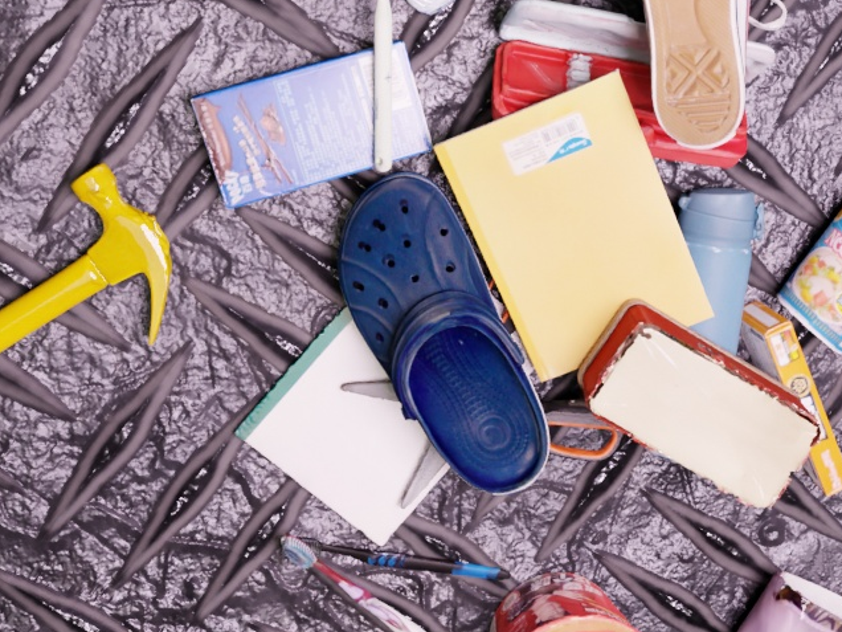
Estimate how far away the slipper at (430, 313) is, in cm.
88.4
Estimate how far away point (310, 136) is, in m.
0.88
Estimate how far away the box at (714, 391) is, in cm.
90.1
